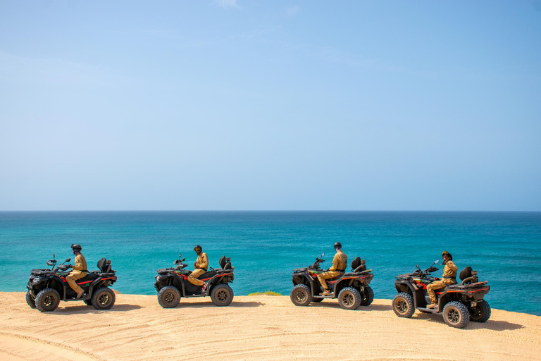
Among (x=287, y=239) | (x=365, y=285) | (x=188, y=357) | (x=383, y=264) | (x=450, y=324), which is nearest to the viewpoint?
(x=188, y=357)

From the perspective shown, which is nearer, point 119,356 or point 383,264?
point 119,356

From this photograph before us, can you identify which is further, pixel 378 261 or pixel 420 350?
pixel 378 261

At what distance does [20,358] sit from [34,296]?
14.2 feet

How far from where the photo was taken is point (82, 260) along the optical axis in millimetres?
11977

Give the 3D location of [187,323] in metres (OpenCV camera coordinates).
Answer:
(-2.07, 3.58, 10.38)

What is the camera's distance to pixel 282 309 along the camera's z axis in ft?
41.2

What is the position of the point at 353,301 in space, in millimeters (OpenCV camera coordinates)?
(2531, 3663, 12609)

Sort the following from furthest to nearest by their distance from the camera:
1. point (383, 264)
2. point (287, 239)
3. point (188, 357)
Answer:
point (287, 239) > point (383, 264) > point (188, 357)

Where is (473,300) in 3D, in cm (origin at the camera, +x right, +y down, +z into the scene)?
(520, 305, 1063)

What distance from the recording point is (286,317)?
37.2ft

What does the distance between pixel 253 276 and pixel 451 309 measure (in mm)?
23027

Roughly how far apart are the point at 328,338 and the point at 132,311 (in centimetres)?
591

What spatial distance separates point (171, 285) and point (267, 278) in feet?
63.2

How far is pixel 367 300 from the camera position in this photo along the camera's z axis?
13.3 meters

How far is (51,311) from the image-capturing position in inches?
455

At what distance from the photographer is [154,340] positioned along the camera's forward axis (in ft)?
29.6

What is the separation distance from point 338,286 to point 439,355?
16.2ft

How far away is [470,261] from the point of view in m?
44.5

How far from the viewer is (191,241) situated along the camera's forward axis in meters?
68.9

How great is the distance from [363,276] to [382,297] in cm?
1291

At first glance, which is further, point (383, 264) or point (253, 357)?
point (383, 264)

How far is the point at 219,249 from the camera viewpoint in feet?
183
